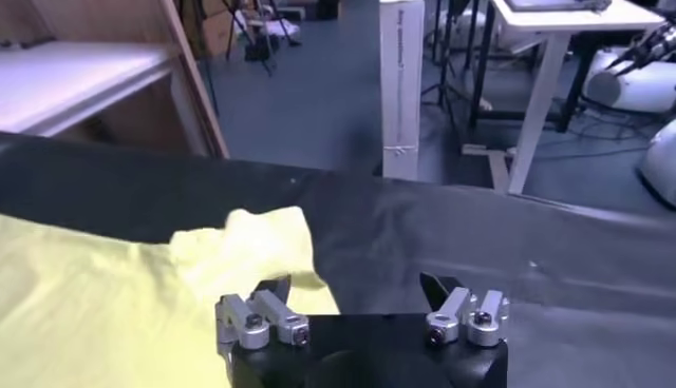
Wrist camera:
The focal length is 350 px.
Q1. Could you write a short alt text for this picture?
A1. A robot gripper hovers near a crumpled yellow cloth on a black-covered surface in a cluttered workspace.

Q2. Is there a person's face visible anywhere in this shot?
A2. No, no face is visible.

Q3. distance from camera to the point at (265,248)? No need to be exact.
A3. 37 cm

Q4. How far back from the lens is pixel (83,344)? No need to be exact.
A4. 30 cm

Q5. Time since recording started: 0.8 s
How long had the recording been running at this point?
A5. 0.8 s

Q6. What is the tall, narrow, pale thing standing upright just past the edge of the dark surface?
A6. A cardboard box with printing on it

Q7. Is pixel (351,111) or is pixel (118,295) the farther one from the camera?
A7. pixel (351,111)

